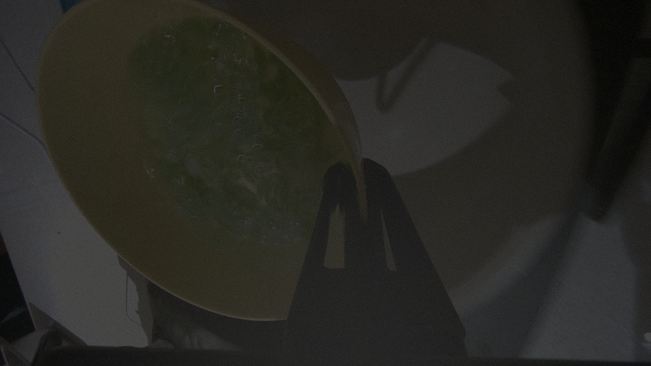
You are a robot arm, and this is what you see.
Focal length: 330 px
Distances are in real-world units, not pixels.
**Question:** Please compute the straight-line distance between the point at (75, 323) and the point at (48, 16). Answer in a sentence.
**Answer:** A string stretched from the point at (75, 323) to the point at (48, 16) would measure 65.1 centimetres.

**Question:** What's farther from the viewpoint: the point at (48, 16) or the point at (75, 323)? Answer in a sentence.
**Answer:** Out of the point at (48, 16) and the point at (75, 323), the one further from the camera is the point at (75, 323).

